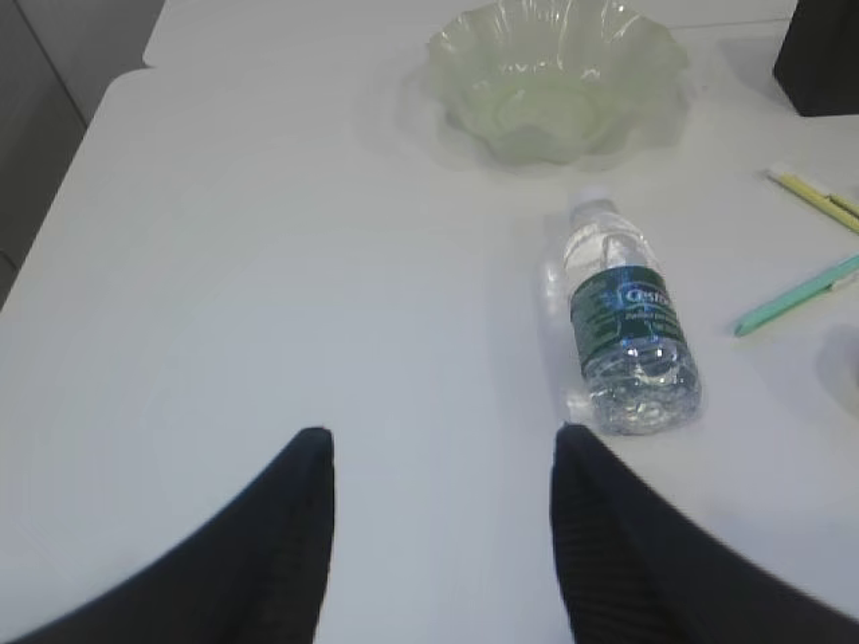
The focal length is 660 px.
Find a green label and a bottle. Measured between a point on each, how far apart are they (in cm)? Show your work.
Green label: at (622, 305), depth ≈ 37.9 cm
Bottle: at (639, 372), depth ≈ 35.6 cm
Offset across the image ≈ 3.6 cm
Depth offset = 37.9 - 35.6 = 2.3 cm
Total distance = √(offset across the image² + depth offset²) = √(3.6² + 2.3²) = 4.3 cm
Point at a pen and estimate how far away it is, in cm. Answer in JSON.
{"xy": [830, 278], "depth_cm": 44.2}
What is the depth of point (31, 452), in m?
0.406
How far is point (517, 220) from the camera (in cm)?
51.2
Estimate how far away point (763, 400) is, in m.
0.399
